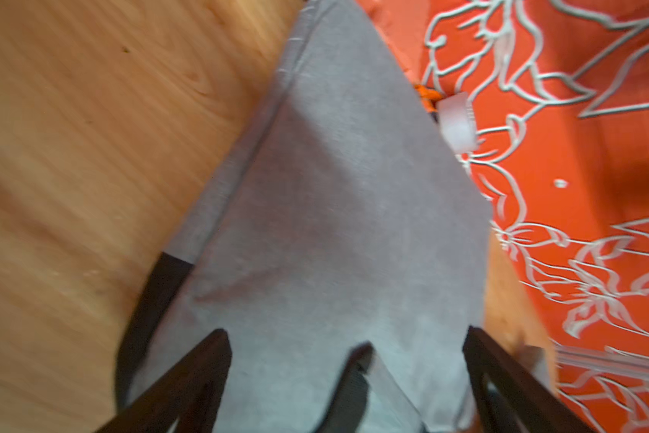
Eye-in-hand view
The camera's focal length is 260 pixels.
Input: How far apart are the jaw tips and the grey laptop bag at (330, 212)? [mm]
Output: 94 millimeters
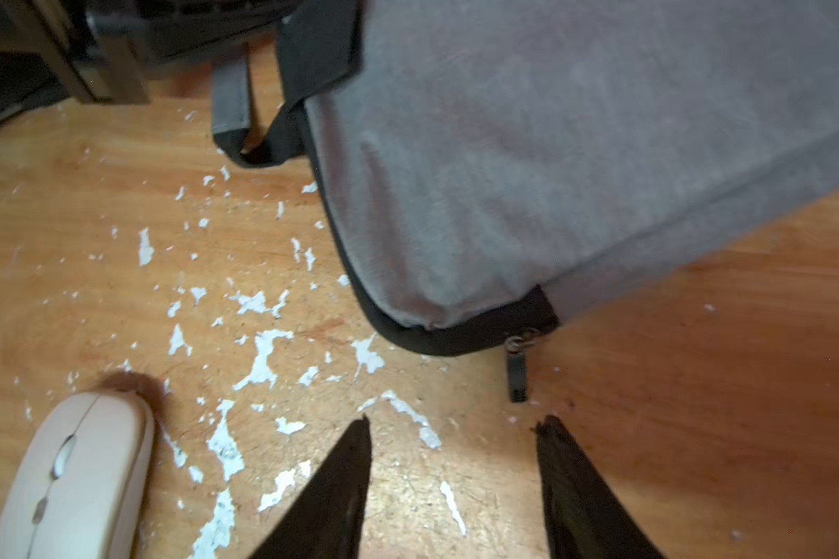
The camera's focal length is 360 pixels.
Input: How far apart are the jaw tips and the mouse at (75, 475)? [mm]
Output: 183 millimeters
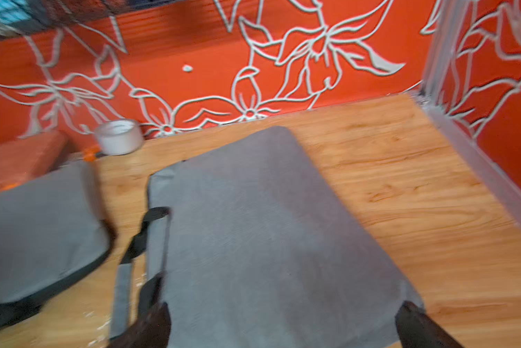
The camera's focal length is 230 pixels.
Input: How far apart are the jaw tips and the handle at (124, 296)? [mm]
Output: 363 millimeters
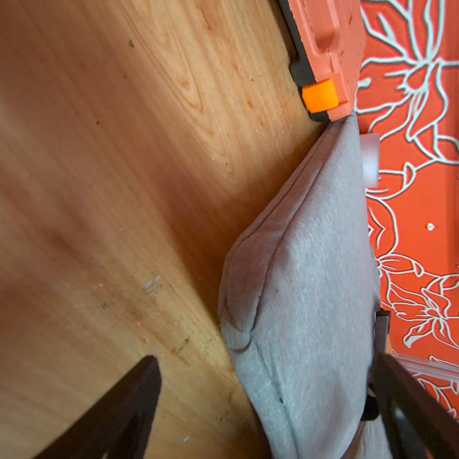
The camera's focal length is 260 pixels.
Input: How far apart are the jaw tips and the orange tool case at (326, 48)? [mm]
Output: 305 millimeters
